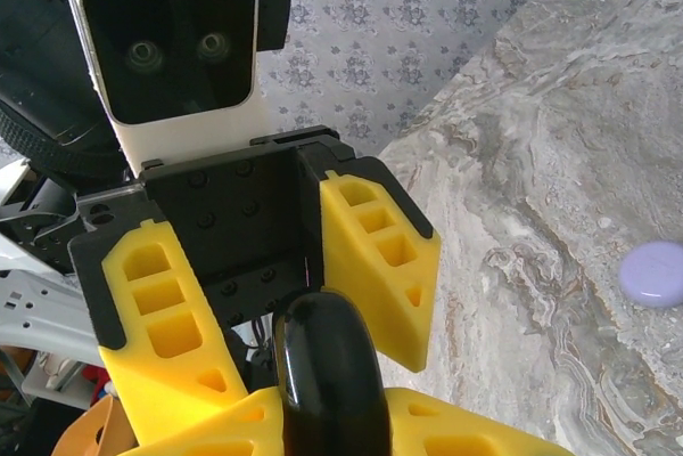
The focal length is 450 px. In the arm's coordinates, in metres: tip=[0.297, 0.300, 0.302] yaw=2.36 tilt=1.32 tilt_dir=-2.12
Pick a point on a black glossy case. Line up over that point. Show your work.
Black glossy case: at (322, 368)
Spot straight below the gripper: (337, 411)
Error right in the image ≈ 0.010 m, ignoring height (the point only appears left of the landing spot because of the viewpoint)
Error up in the image ≈ 0.000 m
Image right, in the arm's axes = (cos(yaw), sin(yaw)) = (cos(2.36), sin(2.36)) = (-0.710, 0.704)
Image up, in the arm's axes = (-sin(yaw), cos(yaw)) = (-0.704, -0.710)
Move = error right × image right + error up × image up = 0.010 × (-0.710, 0.704) + 0.000 × (-0.704, -0.710) = (-0.007, 0.007) m
Target = tip + move = (0.297, 0.300) + (-0.007, 0.007) = (0.290, 0.307) m
Distance to move = √((-0.007)² + 0.007²) = 0.010 m
Lined up to begin with (within 0.02 m)? 0.010 < 0.02, so yes
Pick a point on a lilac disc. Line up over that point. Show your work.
Lilac disc: at (656, 275)
Spot straight below the gripper: (337, 411)
Error right in the image ≈ 0.072 m
Error up in the image ≈ 0.162 m
Image right, in the arm's axes = (cos(yaw), sin(yaw)) = (cos(2.36), sin(2.36)) = (-0.710, 0.704)
Image up, in the arm's axes = (-sin(yaw), cos(yaw)) = (-0.704, -0.710)
Move = error right × image right + error up × image up = 0.072 × (-0.710, 0.704) + 0.162 × (-0.704, -0.710) = (-0.165, -0.064) m
Target = tip + move = (0.297, 0.300) + (-0.165, -0.064) = (0.132, 0.236) m
Distance to move = √((-0.165)² + (-0.064)²) = 0.177 m
Lined up to begin with (within 0.02 m)? 0.177 ≥ 0.02, so no
